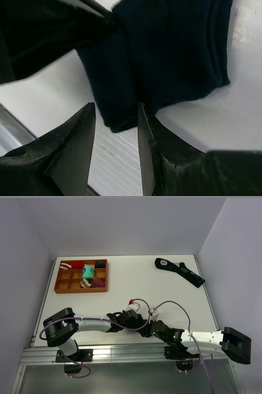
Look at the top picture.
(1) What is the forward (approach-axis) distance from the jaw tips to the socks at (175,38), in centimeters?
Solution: Something like 4.0 centimeters.
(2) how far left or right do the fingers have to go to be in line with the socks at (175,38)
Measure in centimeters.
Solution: Maybe 3.8 centimeters right.
